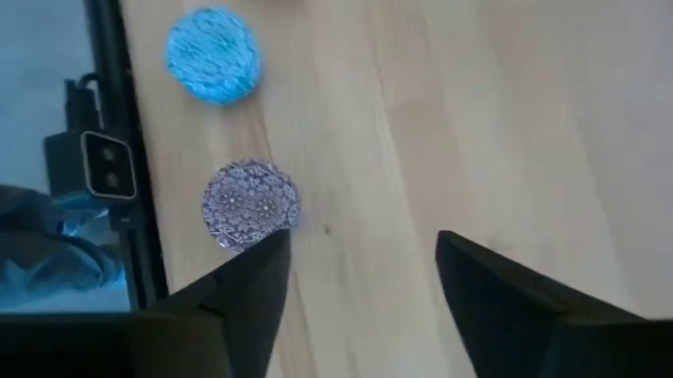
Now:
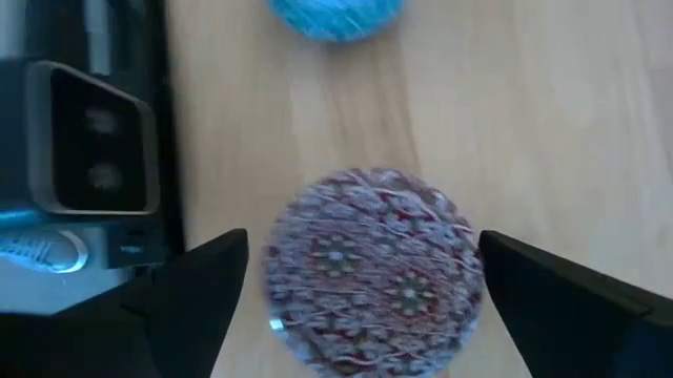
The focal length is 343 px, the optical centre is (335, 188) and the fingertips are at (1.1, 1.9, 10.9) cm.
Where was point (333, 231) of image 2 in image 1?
[229, 190]
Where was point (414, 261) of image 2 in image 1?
[264, 194]
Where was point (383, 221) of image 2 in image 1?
[248, 180]
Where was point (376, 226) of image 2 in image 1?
[246, 183]
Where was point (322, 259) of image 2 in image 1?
[226, 203]
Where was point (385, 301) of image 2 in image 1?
[256, 214]
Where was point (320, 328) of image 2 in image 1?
[231, 232]
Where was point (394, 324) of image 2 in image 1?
[261, 222]
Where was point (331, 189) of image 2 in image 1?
[223, 172]
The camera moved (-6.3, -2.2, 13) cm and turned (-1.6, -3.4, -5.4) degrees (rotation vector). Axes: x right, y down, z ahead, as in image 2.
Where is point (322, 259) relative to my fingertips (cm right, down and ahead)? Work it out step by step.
In image 1: (226, 203)
Lens distortion: small
Corrected for the turn = (226, 203) rotated by (1.6, 3.4, 5.4) degrees = (248, 184)
Shift in y = 184 − 259 = -75 px
Pixels from centre = 184 − 188 = -4 px
Depth = (focal length × move down − pixels from centre × move ahead) / shift = (343 × (-2.2) − (-4) × 13) / (-75) = (-754.6 − (-52)) / (-75) = -702.6 / (-75) = 9.4 cm
Right of the camera = (x − centre x) × depth / focal length = (322 − 335) × 9.4 / 343 = -0.4 cm
Down from the camera = (y − centre y) × depth / focal length = (259 − 188) × 9.4 / 343 = 1.9 cm
From the fingertips = (right, down, depth) − fingertips = (-0.4, 1.9, 9.4) − (1.1, 1.9, 10.9) = (-1.5, 0.0, -1.5) cm
Between the fingers? yes
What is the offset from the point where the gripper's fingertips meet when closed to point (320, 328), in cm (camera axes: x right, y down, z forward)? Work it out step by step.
In image 1: (231, 232)
Lens distortion: small
Corrected for the turn = (231, 232) rotated by (1.6, 3.4, 5.4) degrees = (250, 213)
Shift in y = 213 − 328 = -115 px
Pixels from centre = 213 − 188 = 25 px
Depth = (focal length × move down − pixels from centre × move ahead) / shift = (343 × (-2.2) − 25 × 13) / (-115) = (-754.6 − 325) / (-115) = -1079.6 / (-115) = 9.4 cm
Right of the camera = (x − centre x) × depth / focal length = (320 − 335) × 9.4 / 343 = -0.4 cm
Down from the camera = (y − centre y) × depth / focal length = (328 − 188) × 9.4 / 343 = 3.8 cm
From the fingertips = (right, down, depth) − fingertips = (-0.4, 3.8, 9.4) − (1.1, 1.9, 10.9) = (-1.5, 1.9, -1.5) cm
Between the fingers? maybe
